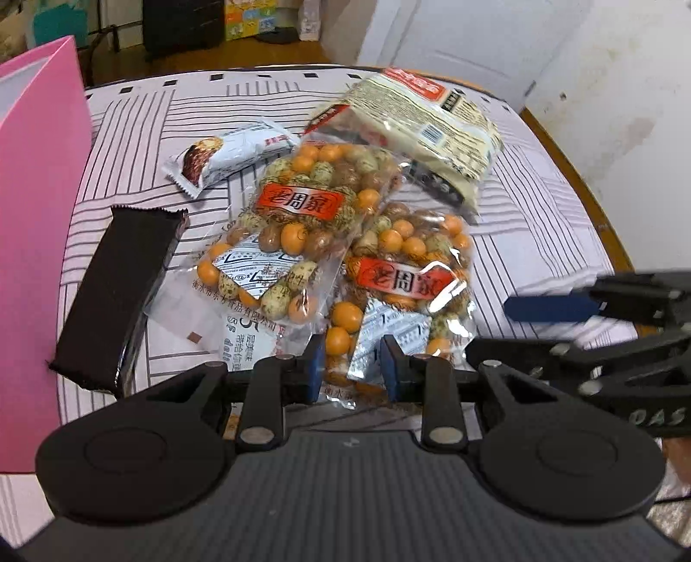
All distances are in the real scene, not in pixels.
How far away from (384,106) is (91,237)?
25.7 cm

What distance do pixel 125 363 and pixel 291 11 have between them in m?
1.73

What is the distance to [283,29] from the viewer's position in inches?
50.45

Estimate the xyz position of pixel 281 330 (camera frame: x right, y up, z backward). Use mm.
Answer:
(-34, -32, -158)

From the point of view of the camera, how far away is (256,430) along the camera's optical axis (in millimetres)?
61

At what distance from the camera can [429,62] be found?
111.2cm

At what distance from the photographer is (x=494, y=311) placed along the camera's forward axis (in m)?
0.23

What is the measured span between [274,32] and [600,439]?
1.75 metres

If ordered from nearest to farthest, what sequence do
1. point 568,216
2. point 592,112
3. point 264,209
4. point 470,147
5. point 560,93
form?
1. point 264,209
2. point 470,147
3. point 568,216
4. point 592,112
5. point 560,93

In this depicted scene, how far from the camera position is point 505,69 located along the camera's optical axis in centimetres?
117.7

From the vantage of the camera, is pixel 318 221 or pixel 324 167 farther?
pixel 324 167

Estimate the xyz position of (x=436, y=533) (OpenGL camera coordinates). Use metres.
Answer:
(0.013, -0.040, -0.035)

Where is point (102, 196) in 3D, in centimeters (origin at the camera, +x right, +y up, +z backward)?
(-19.0, 5.4, -19.0)

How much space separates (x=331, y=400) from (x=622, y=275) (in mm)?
185

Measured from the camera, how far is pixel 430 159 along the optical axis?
0.25 m

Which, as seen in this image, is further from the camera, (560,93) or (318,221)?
(560,93)

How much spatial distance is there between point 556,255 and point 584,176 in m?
1.37

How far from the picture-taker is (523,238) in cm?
27.6

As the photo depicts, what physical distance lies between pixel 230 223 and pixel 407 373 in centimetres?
15.3

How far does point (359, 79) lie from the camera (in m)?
0.35

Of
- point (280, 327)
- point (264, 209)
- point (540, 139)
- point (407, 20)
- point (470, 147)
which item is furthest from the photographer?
point (540, 139)

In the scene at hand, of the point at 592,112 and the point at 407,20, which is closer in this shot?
the point at 407,20

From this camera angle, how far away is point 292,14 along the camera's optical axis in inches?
48.86
